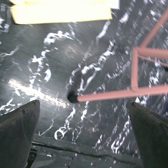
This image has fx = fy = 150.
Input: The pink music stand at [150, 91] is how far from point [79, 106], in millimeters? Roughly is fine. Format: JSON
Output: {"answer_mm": 185}
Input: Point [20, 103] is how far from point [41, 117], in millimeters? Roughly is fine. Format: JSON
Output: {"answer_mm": 56}
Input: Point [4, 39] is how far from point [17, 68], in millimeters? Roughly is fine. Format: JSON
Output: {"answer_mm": 55}
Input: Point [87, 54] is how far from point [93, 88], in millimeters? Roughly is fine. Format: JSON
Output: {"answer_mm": 88}
